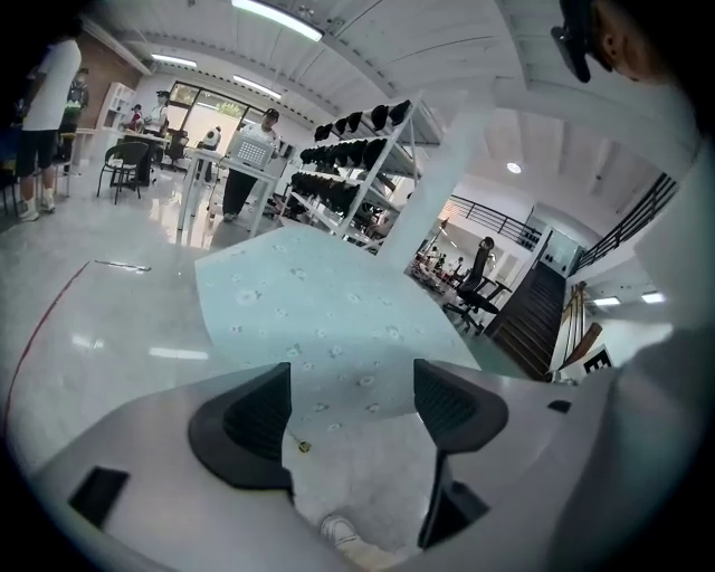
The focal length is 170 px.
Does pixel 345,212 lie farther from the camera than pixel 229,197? No
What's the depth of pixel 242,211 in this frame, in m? Estimated at 2.59 meters.
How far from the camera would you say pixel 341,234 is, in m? Approximately 1.32 meters.
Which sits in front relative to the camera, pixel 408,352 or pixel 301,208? Pixel 408,352 is nearer.
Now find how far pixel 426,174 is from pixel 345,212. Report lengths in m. Looks like 0.82 meters.
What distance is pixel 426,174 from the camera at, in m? The camera is 1.30 meters from pixel 426,174.
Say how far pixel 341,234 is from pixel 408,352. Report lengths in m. Roughly 1.21 meters.
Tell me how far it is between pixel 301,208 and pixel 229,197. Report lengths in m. Somewhere around 1.68 meters.
